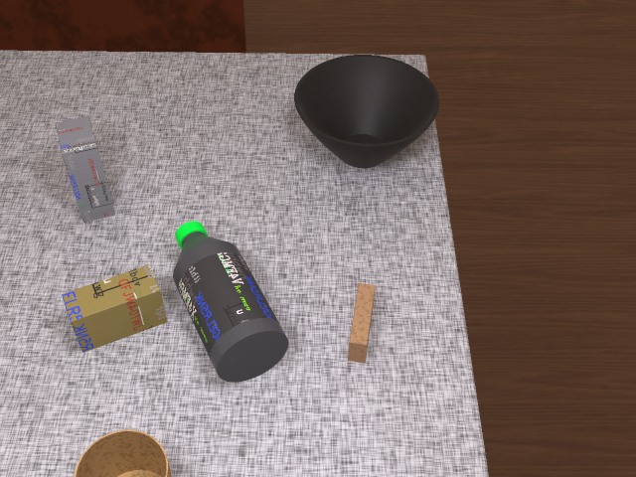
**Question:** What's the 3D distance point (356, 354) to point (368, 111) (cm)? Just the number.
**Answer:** 33

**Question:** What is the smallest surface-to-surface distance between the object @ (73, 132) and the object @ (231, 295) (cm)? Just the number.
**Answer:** 10

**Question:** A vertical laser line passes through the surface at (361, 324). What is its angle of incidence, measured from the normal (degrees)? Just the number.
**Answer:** 0

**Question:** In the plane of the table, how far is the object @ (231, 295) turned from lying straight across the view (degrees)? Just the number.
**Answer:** 64

